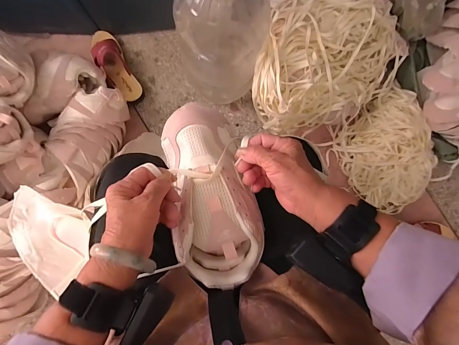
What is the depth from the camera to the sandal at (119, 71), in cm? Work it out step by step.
Edges: (95, 32), (132, 102)
True size parallel to the image plane ≈ 22.5 cm
Size in the image = √((132 - 95)² + (102 - 32)²) = 79 px
Focal length ≈ 270 px
Depth = focal length × true size / size in the image = 270 × 22.5 / 79 = 76.9 cm
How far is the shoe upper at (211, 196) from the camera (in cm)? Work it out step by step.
Edges: (202, 104), (223, 289)
True size parallel to the image plane ≈ 24.8 cm
Size in the image = √((223 - 202)² + (289 - 104)²) = 186 px
Depth = focal length × true size / size in the image = 270 × 24.8 / 186 = 36.0 cm
